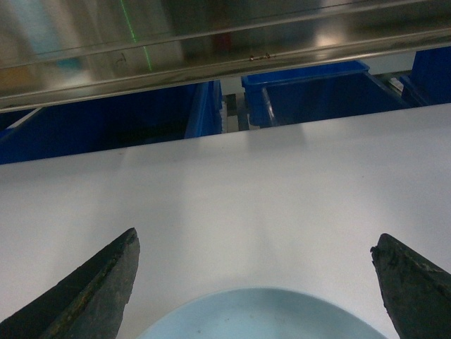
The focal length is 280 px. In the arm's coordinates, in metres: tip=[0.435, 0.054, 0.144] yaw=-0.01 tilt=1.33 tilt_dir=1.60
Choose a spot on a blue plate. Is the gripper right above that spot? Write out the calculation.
Blue plate: at (261, 313)
Spot straight below the gripper: (267, 324)
Gap right in the image ≈ -0.004 m
Gap up in the image ≈ 0.005 m
Image right, in the arm's axes = (cos(yaw), sin(yaw)) = (cos(-0.01), sin(-0.01)) = (1.000, -0.010)
Image up, in the arm's axes = (-sin(yaw), cos(yaw)) = (0.010, 1.000)
Move = gap right * image right + gap up * image up = -0.004 * (1.000, -0.010) + 0.005 * (0.010, 1.000) = (-0.004, 0.005) m
Target = tip + move = (0.435, 0.054) + (-0.004, 0.005) = (0.431, 0.059) m
Distance to move = sqrt((-0.004)^2 + 0.005^2) = 0.006 m
Lined up (within 0.02 m)? 0.006 < 0.02, so yes
